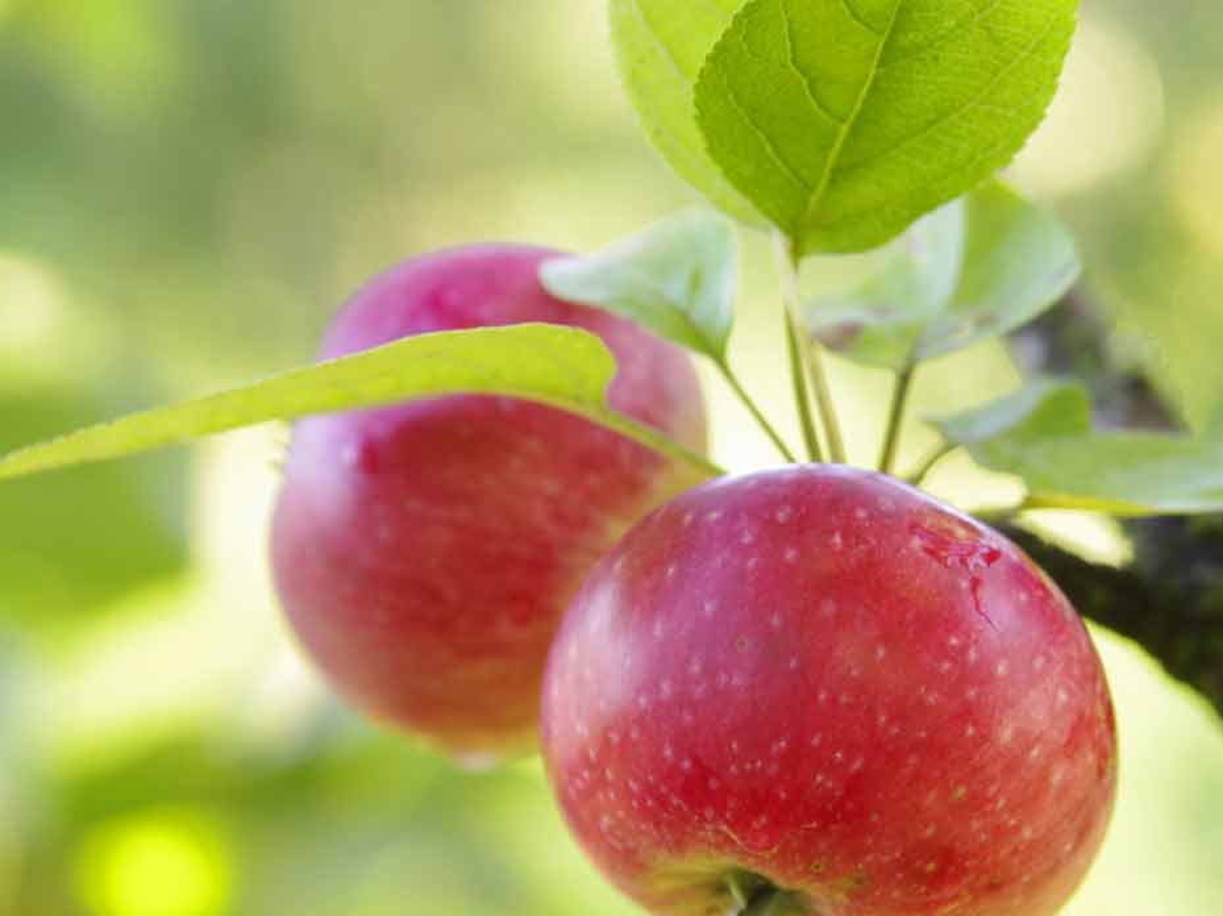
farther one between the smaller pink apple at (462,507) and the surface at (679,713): the smaller pink apple at (462,507)
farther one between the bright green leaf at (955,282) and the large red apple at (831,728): the bright green leaf
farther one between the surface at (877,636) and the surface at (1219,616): the surface at (1219,616)
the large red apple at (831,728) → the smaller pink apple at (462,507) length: 88 millimetres
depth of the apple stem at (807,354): 364 millimetres
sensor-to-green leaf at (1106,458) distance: 348 millimetres
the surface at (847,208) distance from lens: 342 millimetres
